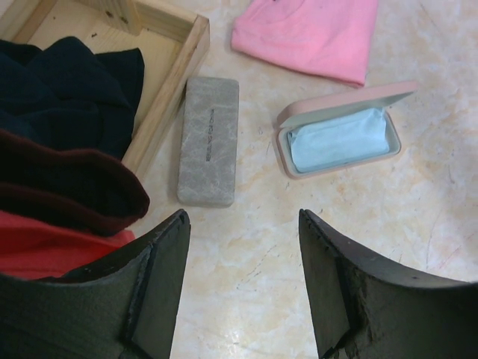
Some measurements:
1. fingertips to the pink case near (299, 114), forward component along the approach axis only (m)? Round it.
0.18
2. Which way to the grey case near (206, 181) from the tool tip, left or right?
left
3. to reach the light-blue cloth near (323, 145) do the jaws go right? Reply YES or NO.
YES
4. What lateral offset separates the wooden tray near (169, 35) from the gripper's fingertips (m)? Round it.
left: 0.10
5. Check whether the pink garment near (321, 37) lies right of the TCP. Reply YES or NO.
YES
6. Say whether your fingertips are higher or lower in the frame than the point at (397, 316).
higher
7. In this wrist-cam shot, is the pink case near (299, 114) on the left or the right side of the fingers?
right
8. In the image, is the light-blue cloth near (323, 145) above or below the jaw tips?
above
